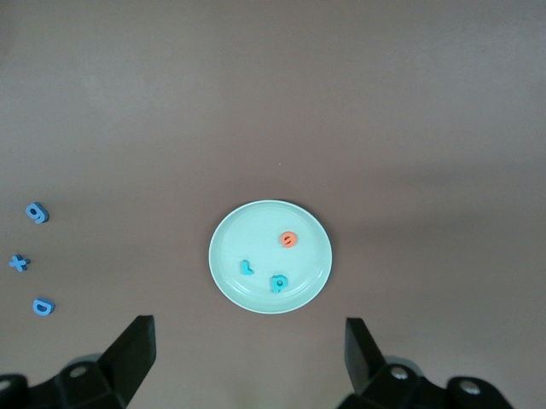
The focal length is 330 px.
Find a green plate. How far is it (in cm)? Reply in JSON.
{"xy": [243, 234], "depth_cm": 54.5}
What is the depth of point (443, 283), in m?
0.560
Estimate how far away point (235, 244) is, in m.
0.549
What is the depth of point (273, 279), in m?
0.562
